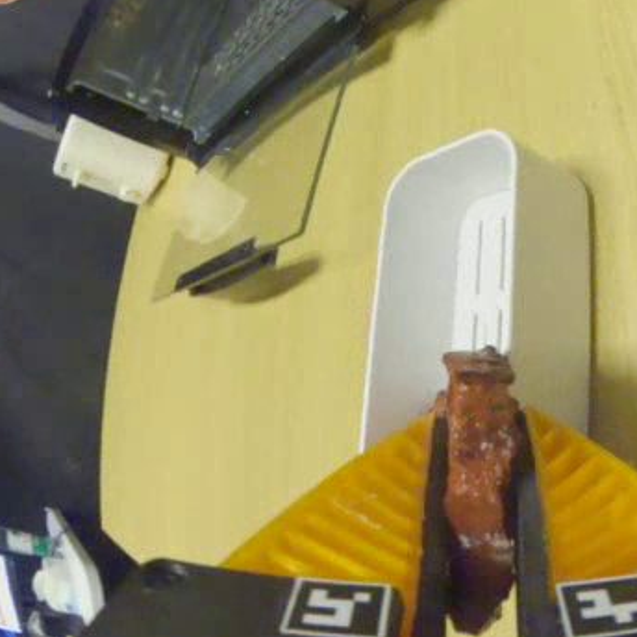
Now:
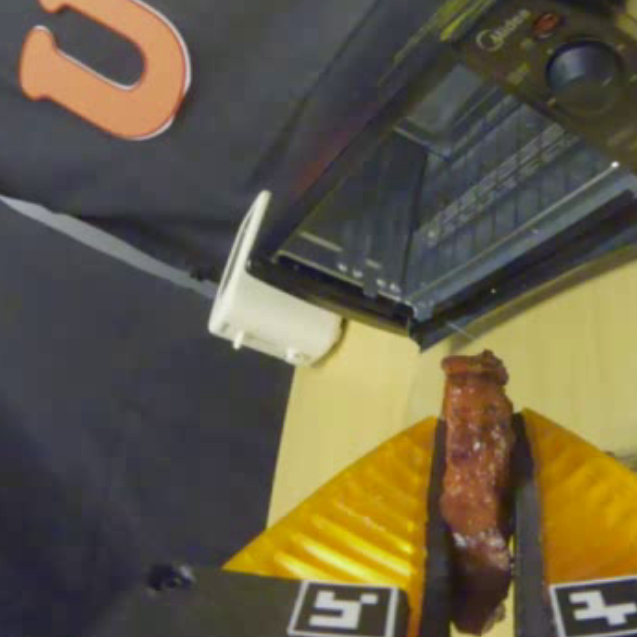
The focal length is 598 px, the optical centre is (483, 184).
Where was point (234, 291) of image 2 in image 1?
[71, 133]
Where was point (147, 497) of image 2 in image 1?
[16, 349]
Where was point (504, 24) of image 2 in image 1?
out of view
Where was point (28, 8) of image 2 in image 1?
out of view
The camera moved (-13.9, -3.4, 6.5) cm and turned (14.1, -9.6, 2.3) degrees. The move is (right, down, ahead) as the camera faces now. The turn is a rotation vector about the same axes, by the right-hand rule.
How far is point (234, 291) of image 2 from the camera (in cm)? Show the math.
Same point in image 1: (71, 133)
Lens distortion: too large to triangulate
Estimated depth ~ 67.2 cm
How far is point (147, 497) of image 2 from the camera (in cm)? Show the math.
Same point in image 1: (16, 349)
Lens distortion: too large to triangulate
Estimated depth ~ 79.1 cm
